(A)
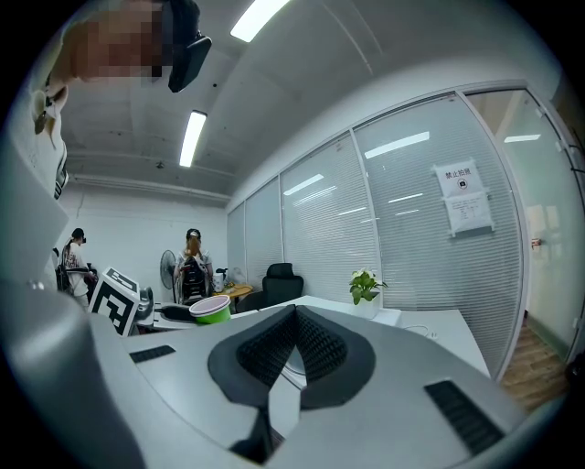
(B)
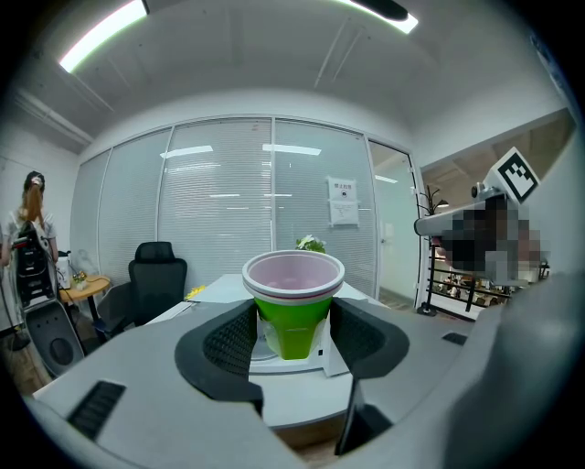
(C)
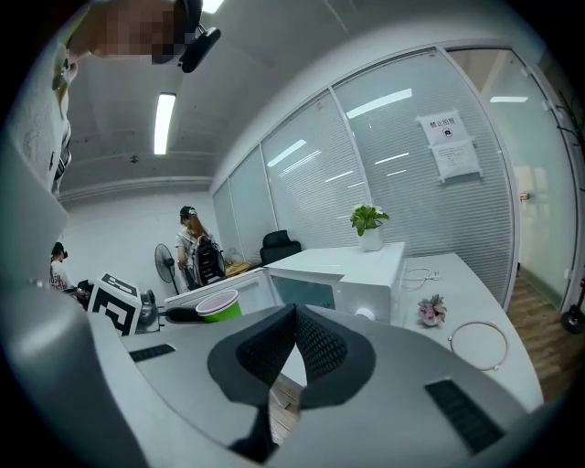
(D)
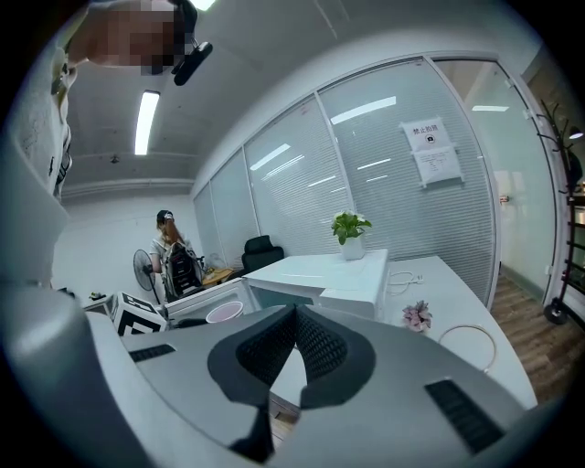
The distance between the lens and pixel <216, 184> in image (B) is 1.1 m.
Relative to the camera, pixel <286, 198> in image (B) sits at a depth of 1.3 m.
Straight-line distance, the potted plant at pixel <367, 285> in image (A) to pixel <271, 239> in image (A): 1.7 m.
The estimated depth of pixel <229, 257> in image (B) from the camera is 1.1 m.
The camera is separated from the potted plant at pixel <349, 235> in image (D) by 0.4 m.
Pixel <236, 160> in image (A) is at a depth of 3.1 m.
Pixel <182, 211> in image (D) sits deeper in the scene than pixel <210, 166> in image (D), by 0.5 m.
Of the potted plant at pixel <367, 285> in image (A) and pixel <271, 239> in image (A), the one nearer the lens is the potted plant at pixel <367, 285> in image (A).
